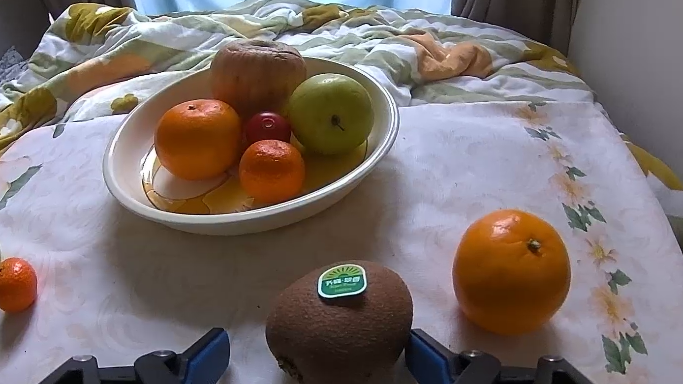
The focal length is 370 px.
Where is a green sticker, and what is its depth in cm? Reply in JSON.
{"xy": [338, 281], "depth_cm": 13.3}
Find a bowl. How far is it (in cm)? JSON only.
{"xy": [130, 163], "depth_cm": 22.3}
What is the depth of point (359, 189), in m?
0.219
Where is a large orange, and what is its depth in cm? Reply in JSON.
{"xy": [510, 270], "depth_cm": 13.1}
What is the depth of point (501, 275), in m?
0.133
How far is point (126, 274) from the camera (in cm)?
19.0
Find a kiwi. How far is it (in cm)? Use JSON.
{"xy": [329, 343], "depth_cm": 12.1}
